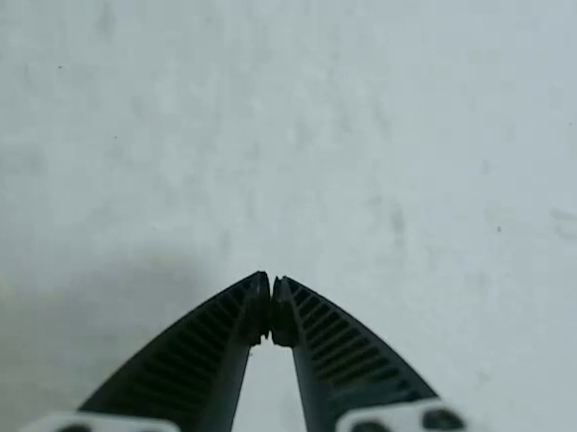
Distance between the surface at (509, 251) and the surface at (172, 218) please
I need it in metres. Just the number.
0.152
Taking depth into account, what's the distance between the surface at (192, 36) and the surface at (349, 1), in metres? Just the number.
0.075
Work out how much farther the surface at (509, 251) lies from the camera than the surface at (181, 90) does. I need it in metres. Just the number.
0.027
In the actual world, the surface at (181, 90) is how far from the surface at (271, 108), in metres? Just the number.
0.036
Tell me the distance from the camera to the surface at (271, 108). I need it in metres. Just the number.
0.188
